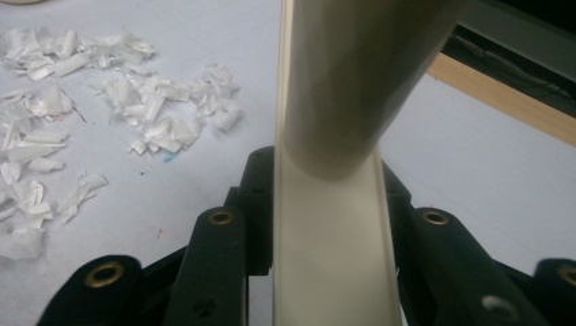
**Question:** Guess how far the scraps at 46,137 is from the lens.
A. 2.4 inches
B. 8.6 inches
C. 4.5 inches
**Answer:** B

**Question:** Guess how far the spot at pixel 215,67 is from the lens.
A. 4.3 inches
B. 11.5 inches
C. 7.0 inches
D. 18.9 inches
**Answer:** B

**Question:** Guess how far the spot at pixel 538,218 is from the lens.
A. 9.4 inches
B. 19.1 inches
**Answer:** A

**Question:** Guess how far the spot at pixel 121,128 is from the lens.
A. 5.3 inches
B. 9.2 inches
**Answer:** B

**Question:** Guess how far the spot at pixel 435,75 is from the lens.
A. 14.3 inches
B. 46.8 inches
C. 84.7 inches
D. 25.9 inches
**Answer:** A

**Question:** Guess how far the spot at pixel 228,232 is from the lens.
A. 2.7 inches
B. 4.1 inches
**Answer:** A

